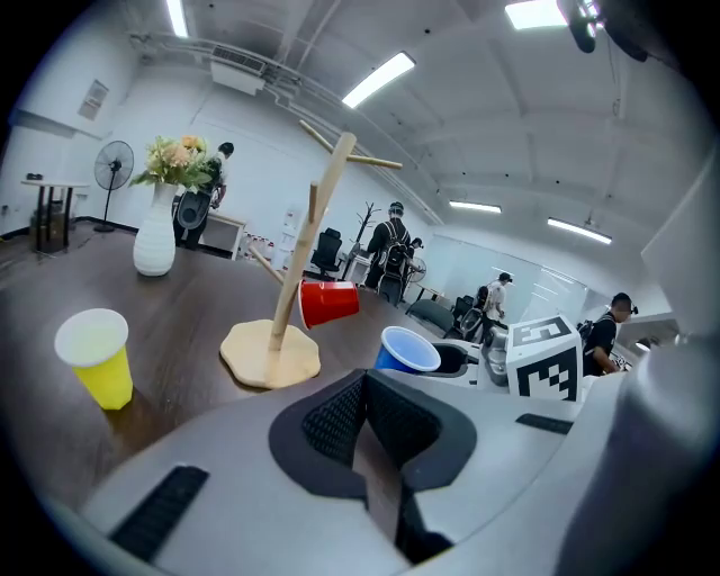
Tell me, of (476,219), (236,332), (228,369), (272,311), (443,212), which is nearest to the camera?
(228,369)

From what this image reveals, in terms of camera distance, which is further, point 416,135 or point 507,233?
point 507,233

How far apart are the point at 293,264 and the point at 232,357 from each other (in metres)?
0.147

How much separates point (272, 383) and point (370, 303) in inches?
22.92

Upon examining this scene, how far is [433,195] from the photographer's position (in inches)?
166.83

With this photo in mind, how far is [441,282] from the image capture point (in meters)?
4.331

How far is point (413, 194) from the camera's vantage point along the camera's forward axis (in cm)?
348.5

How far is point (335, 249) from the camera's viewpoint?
11.003 ft

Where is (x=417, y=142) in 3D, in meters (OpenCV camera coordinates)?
(1.201, -3.006, 2.813)

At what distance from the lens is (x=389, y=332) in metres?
0.205

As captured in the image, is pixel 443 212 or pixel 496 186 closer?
pixel 496 186

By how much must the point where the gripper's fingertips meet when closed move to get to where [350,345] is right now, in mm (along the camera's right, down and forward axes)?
(-29, 75, 244)

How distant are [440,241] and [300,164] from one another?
158.79 inches

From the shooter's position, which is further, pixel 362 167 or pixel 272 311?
pixel 362 167

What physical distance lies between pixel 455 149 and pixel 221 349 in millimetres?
4260

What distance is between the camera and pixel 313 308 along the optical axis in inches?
8.03

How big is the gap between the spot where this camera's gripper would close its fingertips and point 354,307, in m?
0.118

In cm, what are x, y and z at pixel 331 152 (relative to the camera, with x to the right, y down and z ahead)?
(-3.8, -17.5, 18.7)

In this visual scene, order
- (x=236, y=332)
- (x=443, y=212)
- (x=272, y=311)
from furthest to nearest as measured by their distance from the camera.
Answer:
(x=443, y=212), (x=272, y=311), (x=236, y=332)

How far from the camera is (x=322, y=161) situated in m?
2.737

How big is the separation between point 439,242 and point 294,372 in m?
5.194

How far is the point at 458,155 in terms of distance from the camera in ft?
8.904

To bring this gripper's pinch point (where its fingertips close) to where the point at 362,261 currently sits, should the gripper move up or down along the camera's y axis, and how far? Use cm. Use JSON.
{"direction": "up", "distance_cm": 58.3}

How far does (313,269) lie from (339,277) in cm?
67.8

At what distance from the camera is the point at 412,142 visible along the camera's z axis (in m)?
2.900

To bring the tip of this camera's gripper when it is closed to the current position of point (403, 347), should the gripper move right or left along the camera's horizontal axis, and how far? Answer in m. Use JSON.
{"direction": "right", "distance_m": 0.047}

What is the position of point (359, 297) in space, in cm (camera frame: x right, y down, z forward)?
(-0.3, 5.0, 75.2)
